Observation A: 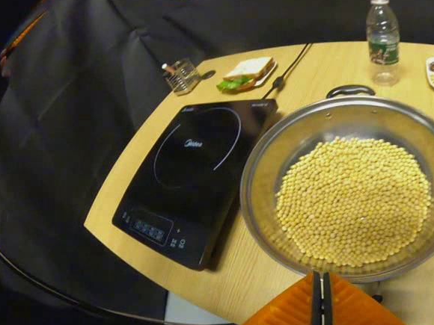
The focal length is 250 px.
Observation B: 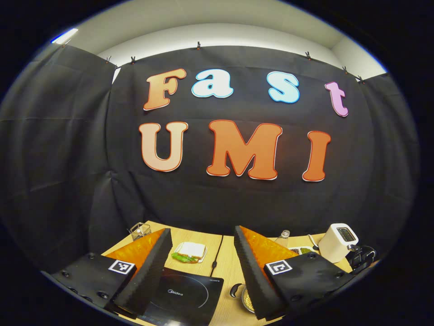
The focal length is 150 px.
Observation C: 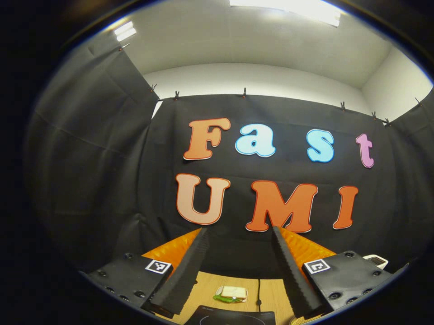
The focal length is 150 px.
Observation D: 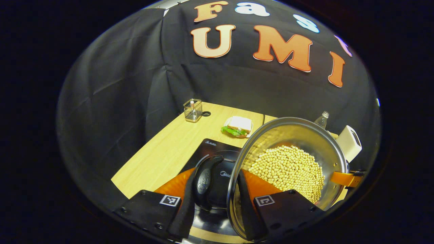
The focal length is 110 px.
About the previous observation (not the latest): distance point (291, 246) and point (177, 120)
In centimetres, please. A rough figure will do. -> 109
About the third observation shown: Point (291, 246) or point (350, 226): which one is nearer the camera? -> point (291, 246)
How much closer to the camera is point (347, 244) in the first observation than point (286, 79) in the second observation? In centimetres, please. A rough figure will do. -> 39
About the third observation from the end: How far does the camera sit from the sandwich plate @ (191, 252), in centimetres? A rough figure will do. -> 49
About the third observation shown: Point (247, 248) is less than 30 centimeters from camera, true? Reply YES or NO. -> NO
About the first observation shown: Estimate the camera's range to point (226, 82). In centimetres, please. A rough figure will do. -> 57
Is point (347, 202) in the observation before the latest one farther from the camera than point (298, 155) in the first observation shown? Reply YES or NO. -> YES
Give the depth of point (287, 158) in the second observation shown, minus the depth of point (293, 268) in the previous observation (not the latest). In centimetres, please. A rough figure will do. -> 61
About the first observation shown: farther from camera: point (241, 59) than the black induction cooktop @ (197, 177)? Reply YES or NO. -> YES
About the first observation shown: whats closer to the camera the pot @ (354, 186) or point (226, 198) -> pot @ (354, 186)
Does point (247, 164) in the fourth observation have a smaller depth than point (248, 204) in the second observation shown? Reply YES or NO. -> YES
